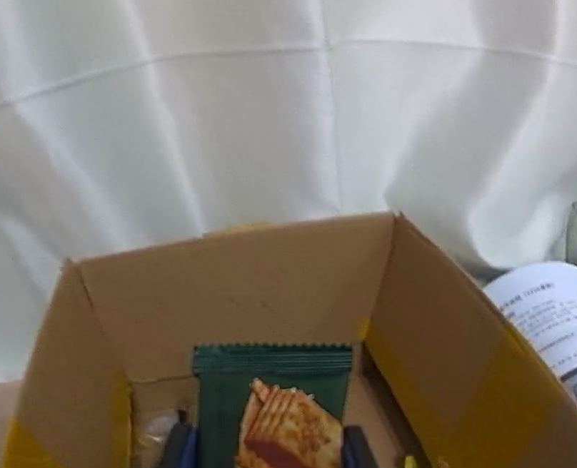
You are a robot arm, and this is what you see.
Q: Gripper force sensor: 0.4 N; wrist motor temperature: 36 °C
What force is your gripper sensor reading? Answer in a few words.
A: 0.4 N
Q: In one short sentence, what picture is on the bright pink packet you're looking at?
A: The packet is dark green, not pink, and it shows a picture of reddish-orange food.
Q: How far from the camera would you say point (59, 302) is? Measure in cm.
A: about 24.5 centimeters
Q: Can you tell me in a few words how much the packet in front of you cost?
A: Can't tell the price from here.
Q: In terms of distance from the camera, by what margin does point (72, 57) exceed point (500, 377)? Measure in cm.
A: about 7.5 centimeters
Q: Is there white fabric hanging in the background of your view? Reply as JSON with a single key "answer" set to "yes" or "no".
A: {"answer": "yes"}
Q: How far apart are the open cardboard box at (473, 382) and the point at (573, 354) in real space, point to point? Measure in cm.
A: about 15.7 centimeters
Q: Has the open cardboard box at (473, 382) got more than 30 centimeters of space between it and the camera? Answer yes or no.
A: no
